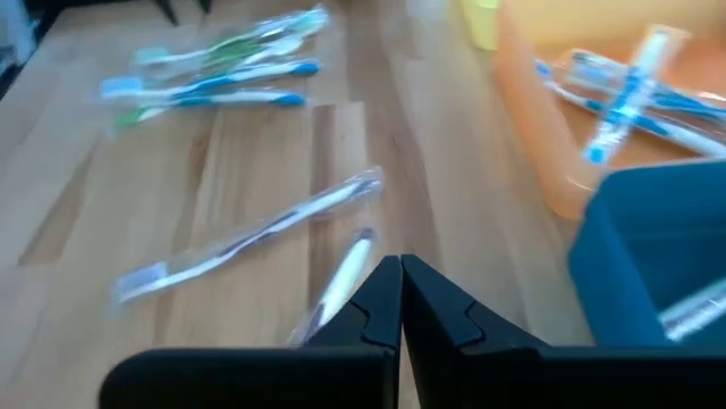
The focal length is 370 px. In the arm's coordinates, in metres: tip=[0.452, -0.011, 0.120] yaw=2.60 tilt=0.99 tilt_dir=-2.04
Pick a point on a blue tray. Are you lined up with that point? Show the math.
Blue tray: at (649, 248)
Spot straight below the gripper: (412, 361)
Gap right in the image ≈ 0.152 m
Gap up in the image ≈ 0.063 m
Image right, in the arm's axes = (cos(yaw), sin(yaw)) = (cos(2.60), sin(2.60)) = (-0.857, 0.516)
Image up, in the arm's axes = (-sin(yaw), cos(yaw)) = (-0.516, -0.857)
Move = gap right × image right + gap up × image up = 0.152 × (-0.857, 0.516) + 0.063 × (-0.516, -0.857) = (-0.163, 0.024) m
Goal = tip + move = (0.452, -0.011) + (-0.163, 0.024) = (0.289, 0.013) m
Length of the move = √((-0.163)² + 0.024²) = 0.165 m
Lined up (within 0.02 m)? 0.165 ≥ 0.02, so no
